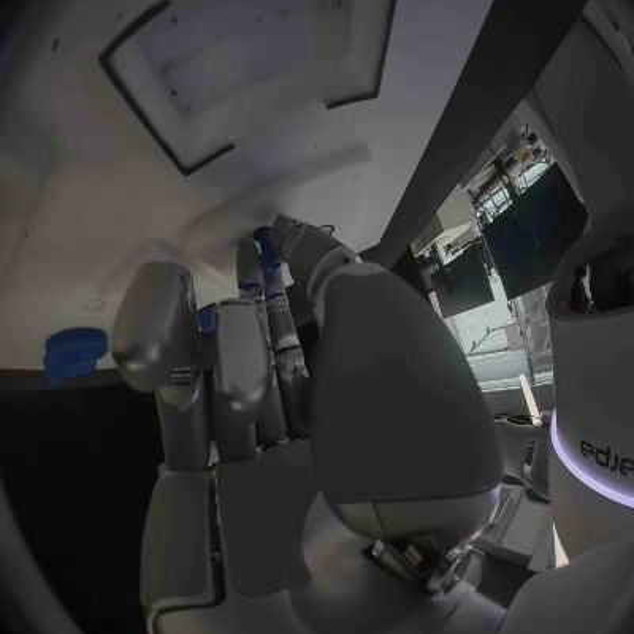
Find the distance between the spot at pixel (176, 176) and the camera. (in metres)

Roughly 0.069 meters.

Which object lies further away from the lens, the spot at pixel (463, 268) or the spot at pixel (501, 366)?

The spot at pixel (501, 366).

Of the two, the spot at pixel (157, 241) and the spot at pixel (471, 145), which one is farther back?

The spot at pixel (471, 145).

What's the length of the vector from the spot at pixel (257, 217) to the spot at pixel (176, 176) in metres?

Roughly 0.049 meters.

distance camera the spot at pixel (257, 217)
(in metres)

Roughly 0.112 meters.

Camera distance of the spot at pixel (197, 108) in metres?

Roughly 0.039 meters.

